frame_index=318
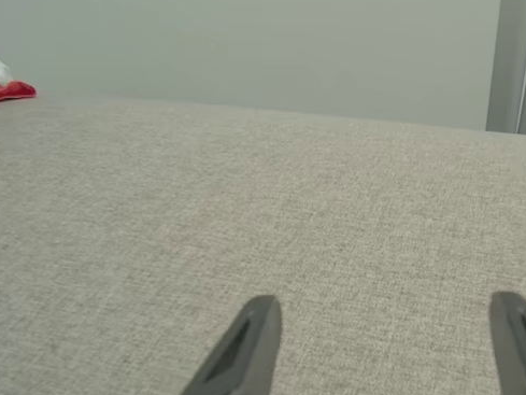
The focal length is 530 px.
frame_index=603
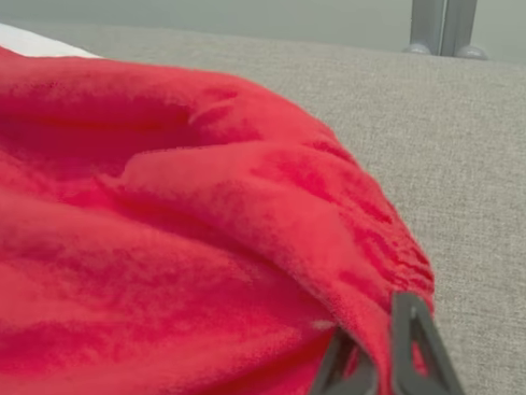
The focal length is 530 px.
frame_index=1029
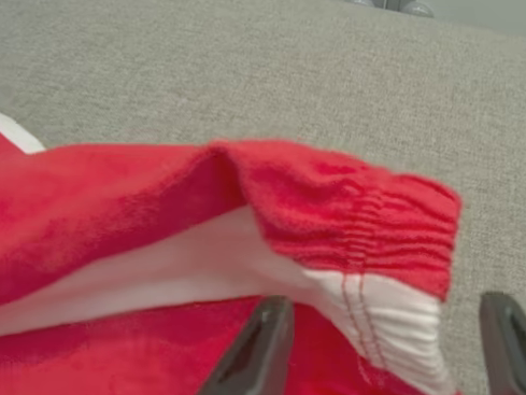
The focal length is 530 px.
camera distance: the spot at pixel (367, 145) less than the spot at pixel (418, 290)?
Nope
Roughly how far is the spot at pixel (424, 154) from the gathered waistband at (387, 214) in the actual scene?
Approx. 12.9 centimeters
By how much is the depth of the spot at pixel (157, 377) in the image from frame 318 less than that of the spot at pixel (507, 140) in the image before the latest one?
9.9 centimeters
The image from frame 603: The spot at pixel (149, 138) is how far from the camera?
Approx. 18.7 centimeters
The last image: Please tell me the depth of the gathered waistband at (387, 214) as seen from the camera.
Approx. 9.1 centimeters
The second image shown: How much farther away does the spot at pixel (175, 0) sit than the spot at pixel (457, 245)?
Approx. 51.4 centimeters
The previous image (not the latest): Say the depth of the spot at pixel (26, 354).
Approx. 16.0 centimeters
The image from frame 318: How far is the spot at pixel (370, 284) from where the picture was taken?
Approx. 18.2 centimeters
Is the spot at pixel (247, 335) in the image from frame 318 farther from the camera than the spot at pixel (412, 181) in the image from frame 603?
Nope
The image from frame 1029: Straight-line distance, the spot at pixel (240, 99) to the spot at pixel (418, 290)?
Approx. 16.4 centimeters
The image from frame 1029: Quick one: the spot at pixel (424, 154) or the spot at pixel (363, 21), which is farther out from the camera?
The spot at pixel (363, 21)
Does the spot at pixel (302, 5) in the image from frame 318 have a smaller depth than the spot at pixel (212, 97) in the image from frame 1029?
Nope
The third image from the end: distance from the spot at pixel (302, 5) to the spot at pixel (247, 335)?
Approx. 59.3 centimeters
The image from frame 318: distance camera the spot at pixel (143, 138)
Approx. 33.0 centimeters
